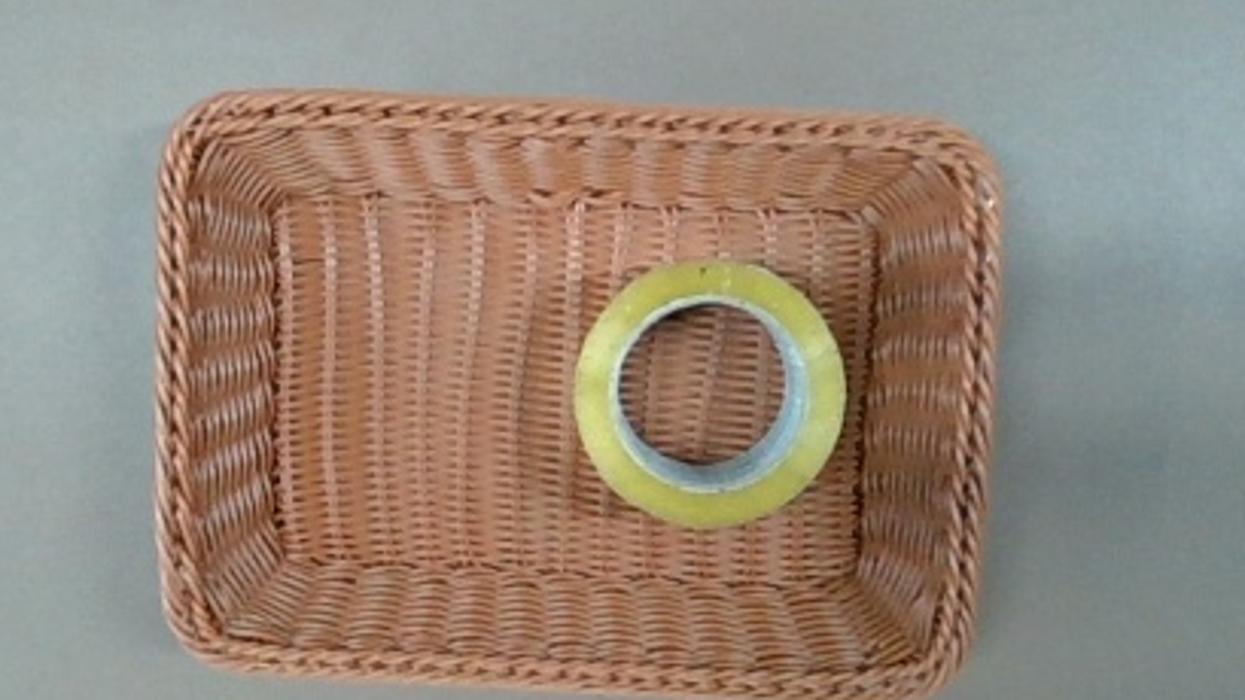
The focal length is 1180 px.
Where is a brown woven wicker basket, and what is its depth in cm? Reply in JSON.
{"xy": [235, 403], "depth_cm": 52.4}
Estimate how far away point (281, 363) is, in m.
0.545
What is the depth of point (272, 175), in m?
0.515
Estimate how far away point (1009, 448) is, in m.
0.543
